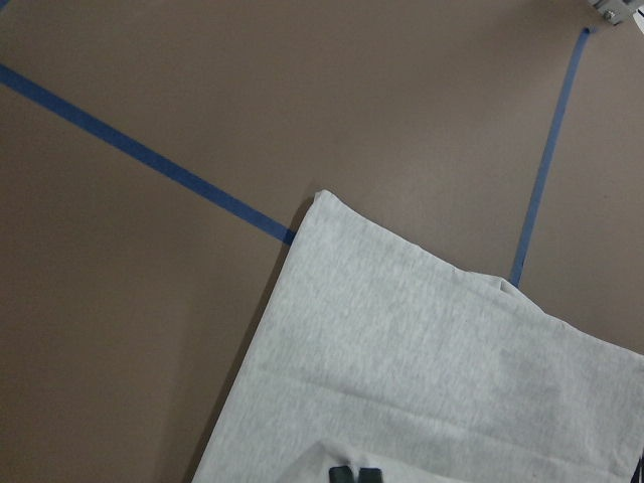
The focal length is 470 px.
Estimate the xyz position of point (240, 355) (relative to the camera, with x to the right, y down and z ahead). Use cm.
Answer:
(-5.0, 6.8, 28.5)

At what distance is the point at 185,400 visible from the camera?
0.886ft

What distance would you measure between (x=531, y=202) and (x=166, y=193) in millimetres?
294

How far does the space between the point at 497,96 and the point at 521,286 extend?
0.166 m

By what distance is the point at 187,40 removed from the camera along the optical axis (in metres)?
0.316

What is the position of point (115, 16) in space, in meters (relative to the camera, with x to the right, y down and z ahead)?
(-0.134, -0.147, 0.302)

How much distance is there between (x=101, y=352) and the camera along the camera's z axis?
26.0cm

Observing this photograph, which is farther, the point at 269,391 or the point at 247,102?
the point at 247,102

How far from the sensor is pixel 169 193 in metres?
0.291

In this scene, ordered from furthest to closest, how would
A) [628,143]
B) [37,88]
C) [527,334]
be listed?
[628,143], [527,334], [37,88]

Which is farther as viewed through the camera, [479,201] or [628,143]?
[628,143]

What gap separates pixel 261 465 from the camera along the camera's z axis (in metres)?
0.277

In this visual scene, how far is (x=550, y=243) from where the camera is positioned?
39.5cm

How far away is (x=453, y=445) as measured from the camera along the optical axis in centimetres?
32.4

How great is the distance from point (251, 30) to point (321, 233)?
0.155 meters

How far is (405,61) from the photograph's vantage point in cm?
37.8

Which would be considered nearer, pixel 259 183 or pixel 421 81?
pixel 259 183

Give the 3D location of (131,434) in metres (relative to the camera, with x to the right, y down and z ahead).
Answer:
(-0.105, 0.105, 0.257)

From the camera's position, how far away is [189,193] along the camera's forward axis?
0.295 m

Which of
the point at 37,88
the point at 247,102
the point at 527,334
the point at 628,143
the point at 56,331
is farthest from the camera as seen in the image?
the point at 628,143

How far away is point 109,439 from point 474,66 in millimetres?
389

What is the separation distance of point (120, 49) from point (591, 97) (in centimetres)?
42.0

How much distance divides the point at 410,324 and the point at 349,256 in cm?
6.5
